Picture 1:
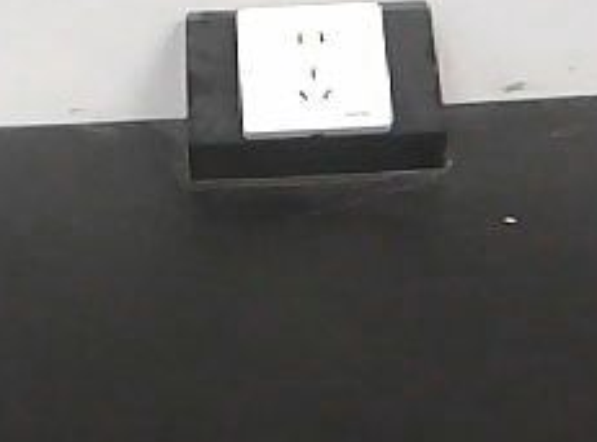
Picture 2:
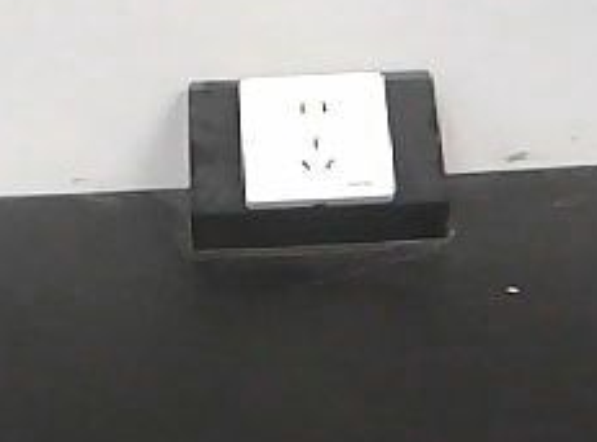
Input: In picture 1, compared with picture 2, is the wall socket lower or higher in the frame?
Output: higher
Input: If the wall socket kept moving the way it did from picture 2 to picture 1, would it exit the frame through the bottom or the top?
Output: the top
